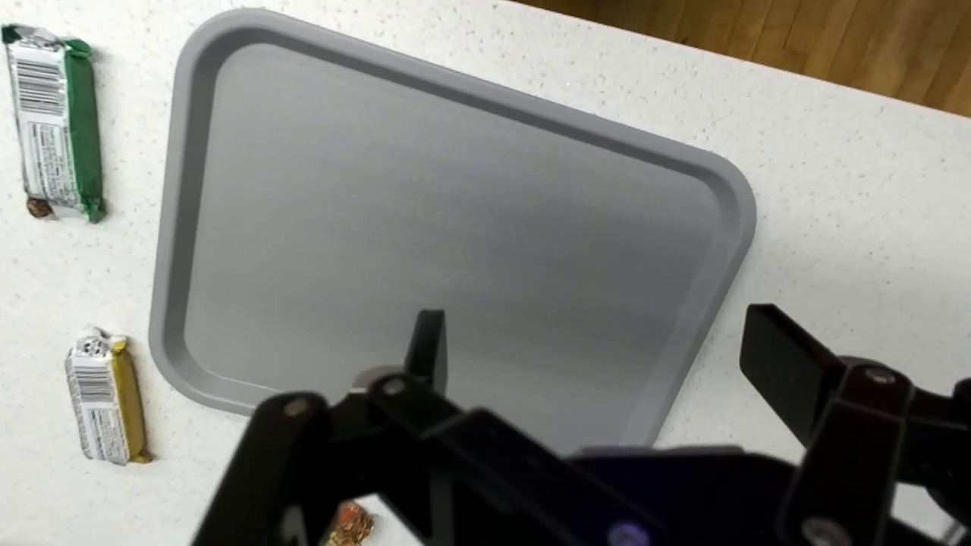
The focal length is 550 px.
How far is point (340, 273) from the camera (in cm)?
42.5
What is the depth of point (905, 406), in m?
0.10
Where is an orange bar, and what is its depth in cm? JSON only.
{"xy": [351, 523], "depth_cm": 49.1}
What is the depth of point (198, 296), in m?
0.43
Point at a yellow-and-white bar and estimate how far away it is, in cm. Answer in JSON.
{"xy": [108, 399], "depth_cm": 43.3}
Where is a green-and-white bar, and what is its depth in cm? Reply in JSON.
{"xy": [58, 125], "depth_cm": 36.2}
